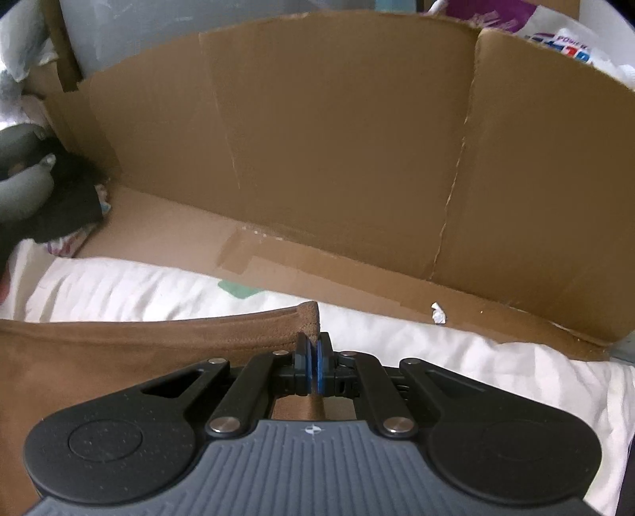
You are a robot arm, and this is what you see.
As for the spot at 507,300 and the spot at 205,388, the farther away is the spot at 507,300.
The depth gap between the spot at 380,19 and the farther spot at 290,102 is 7 cm.
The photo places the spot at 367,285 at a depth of 27 cm.
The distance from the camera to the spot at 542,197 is 14 cm.
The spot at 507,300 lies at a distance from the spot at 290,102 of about 24 cm.
